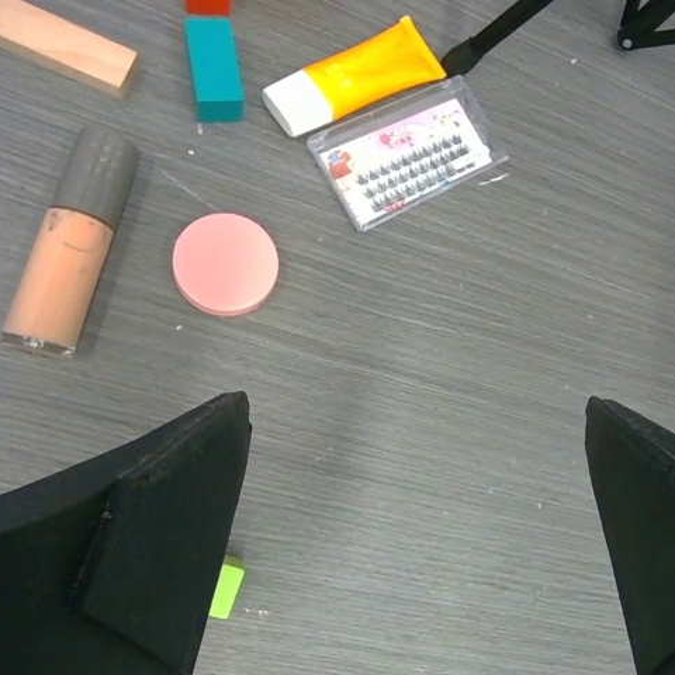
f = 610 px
Would taping a card over the right half of the image leave the pink round compact mostly uncovered?
yes
Spin the picture half a turn in its own plane. Which side of the pink round compact is the tan bottle at pixel (51,303) on then, right or left?
right
Seen by the camera, which item is not farther left, the tan bottle at pixel (51,303) or the yellow tube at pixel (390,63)?
the yellow tube
If the items were numbered upward starting from the bottom of the picture, which of the pink round compact or the yellow tube gets the smaller number?
the pink round compact
Scrolling through this picture from its upper end, which of the pink round compact or the yellow tube do you come across first?
the yellow tube
